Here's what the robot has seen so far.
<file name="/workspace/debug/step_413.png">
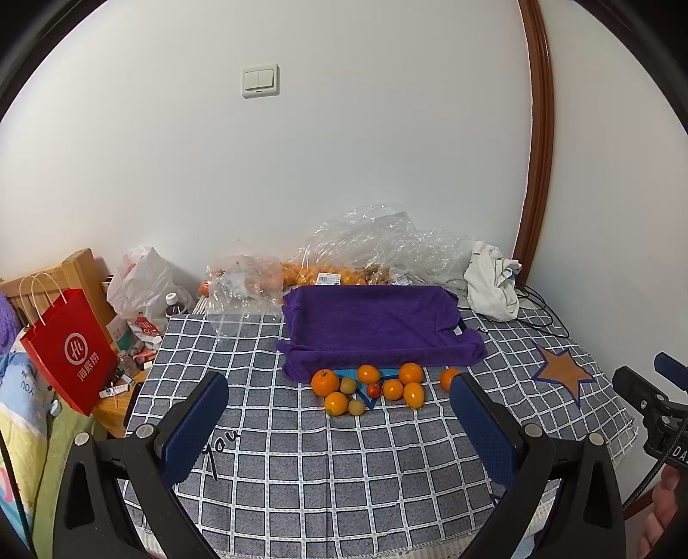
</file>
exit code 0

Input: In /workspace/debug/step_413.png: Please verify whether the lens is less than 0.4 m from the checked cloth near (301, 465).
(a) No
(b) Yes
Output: (b) Yes
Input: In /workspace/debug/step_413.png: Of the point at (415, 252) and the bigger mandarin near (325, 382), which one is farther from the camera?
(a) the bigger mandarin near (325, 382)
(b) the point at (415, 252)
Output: (b) the point at (415, 252)
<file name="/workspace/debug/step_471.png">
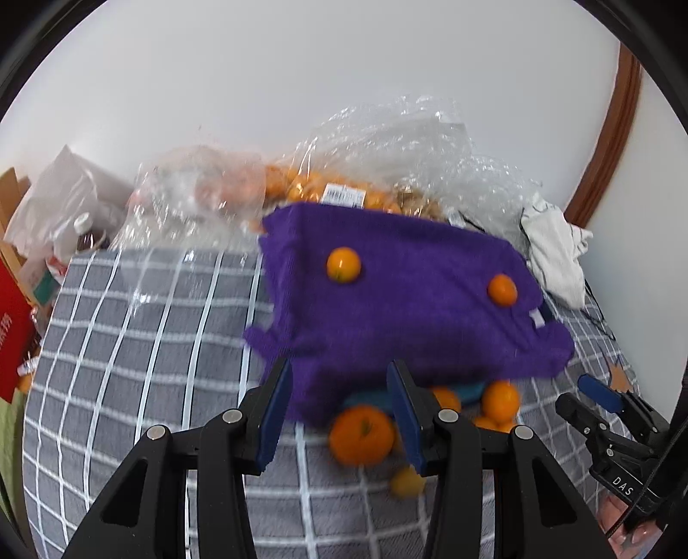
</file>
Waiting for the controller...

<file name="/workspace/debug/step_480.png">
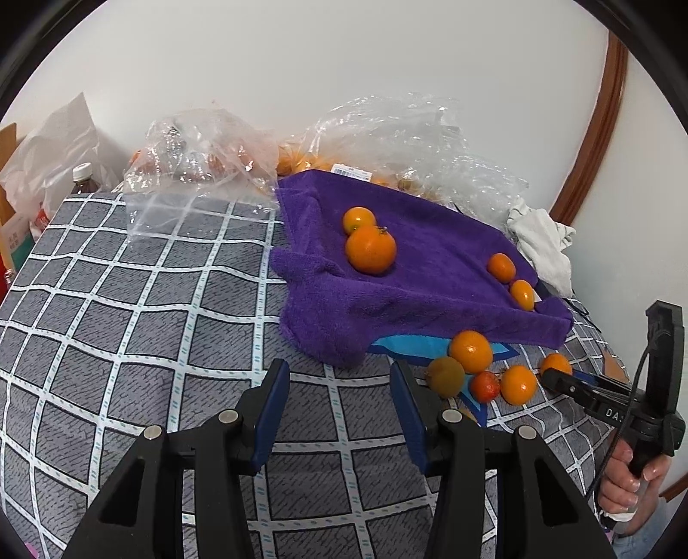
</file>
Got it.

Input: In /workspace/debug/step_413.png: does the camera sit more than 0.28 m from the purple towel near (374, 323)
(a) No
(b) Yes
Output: (b) Yes
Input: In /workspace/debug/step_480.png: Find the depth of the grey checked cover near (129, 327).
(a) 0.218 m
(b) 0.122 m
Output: (b) 0.122 m
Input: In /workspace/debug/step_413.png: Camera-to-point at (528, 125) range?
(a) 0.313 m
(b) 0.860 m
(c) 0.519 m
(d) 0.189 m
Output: (c) 0.519 m
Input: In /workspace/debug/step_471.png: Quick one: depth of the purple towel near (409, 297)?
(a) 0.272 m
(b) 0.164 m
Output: (a) 0.272 m
